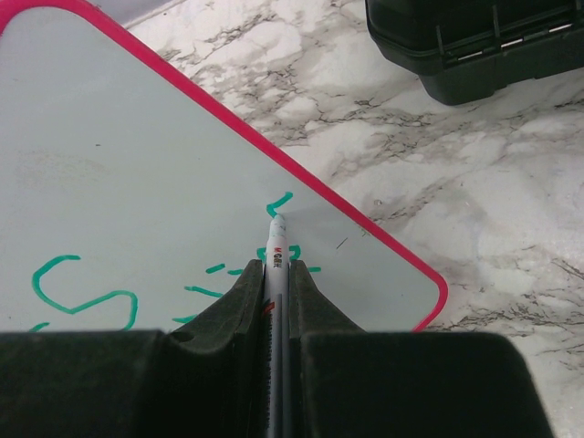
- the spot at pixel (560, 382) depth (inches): 8.9
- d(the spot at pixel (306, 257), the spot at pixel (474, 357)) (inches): 6.3
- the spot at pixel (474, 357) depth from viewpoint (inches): 1.4
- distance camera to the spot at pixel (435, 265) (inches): 10.7
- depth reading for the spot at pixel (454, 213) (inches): 10.6
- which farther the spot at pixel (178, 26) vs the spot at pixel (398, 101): spot at pixel (178, 26)
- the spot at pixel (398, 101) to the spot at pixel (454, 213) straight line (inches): 4.2
